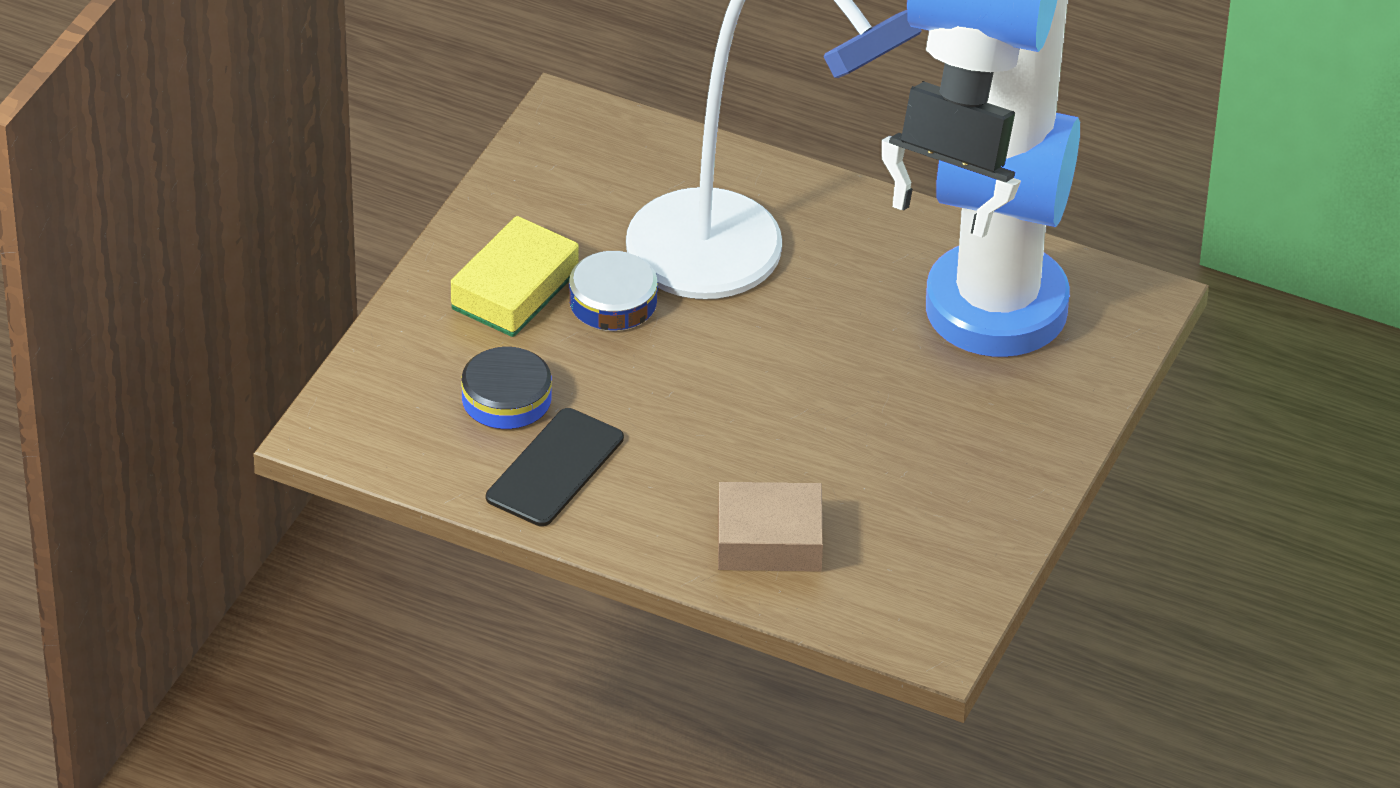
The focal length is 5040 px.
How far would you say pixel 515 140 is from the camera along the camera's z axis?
506.6cm

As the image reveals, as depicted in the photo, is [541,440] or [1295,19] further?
[1295,19]

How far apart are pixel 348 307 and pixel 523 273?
26.18 inches

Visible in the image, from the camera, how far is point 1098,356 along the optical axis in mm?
4855

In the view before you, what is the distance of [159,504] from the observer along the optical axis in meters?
5.182

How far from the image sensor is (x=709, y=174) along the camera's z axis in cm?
487.6

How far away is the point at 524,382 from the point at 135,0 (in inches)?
20.23

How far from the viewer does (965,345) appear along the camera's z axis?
4.848 meters

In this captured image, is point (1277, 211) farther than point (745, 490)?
Yes

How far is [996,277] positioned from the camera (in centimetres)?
481.5

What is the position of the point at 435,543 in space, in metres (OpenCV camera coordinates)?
(-0.290, 0.164, 5.527)

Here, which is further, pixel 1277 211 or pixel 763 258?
pixel 1277 211

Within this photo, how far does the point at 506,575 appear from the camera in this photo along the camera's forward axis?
5.494m

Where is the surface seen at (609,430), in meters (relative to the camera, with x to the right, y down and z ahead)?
(-0.085, 0.034, 4.758)

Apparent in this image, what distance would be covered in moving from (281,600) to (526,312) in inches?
28.78

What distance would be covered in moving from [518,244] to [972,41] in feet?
2.381

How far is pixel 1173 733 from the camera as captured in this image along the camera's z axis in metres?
5.344
